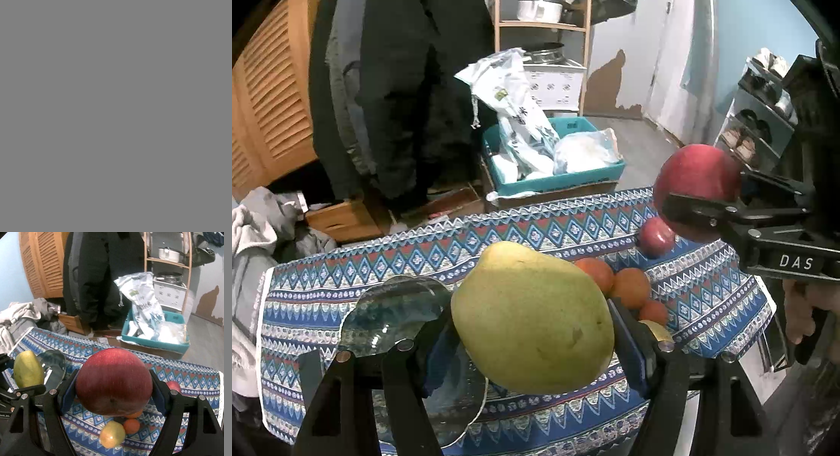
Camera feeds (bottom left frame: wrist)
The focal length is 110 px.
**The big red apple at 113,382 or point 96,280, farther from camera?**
point 96,280

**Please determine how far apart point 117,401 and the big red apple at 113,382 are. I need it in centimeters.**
approximately 1.7 cm

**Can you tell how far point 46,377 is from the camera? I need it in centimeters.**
approximately 37.3 cm

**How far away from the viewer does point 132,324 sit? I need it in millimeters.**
approximately 598 mm

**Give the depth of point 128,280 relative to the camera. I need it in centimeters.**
approximately 44.0 cm

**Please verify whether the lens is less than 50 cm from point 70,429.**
yes

